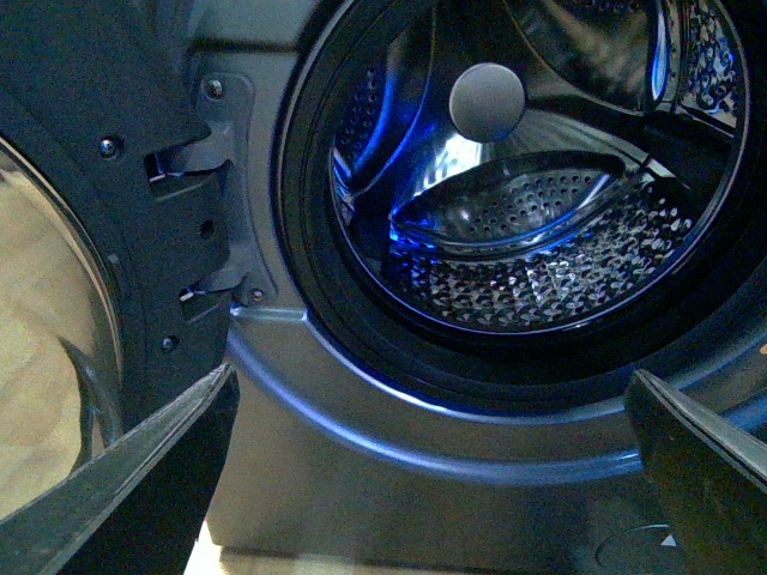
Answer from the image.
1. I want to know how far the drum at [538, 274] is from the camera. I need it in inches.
23.8 inches
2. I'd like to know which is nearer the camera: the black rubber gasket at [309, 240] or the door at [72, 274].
The door
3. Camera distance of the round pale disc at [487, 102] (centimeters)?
71.4 centimeters
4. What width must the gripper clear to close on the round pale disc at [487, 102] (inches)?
4.5 inches
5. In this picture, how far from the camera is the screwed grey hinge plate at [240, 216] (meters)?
0.332 meters
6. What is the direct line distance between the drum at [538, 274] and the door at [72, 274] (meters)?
0.512 meters
